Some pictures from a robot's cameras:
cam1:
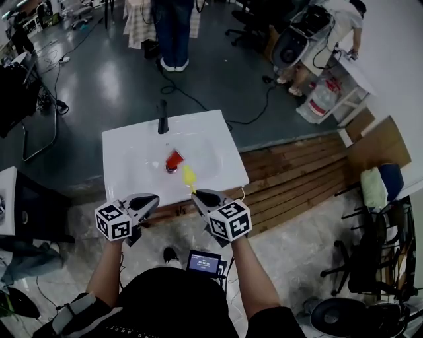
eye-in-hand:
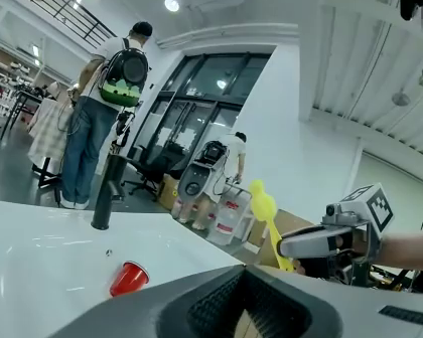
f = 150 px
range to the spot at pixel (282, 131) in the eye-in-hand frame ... 2.60 m
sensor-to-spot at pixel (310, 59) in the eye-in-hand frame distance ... 1.39 m
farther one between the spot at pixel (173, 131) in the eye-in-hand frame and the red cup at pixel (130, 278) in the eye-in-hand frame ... the spot at pixel (173, 131) in the eye-in-hand frame
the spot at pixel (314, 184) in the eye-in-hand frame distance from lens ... 2.10 m
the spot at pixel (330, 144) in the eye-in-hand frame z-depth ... 2.14 m
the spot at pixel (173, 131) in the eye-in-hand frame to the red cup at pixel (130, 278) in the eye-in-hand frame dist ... 4.32 m
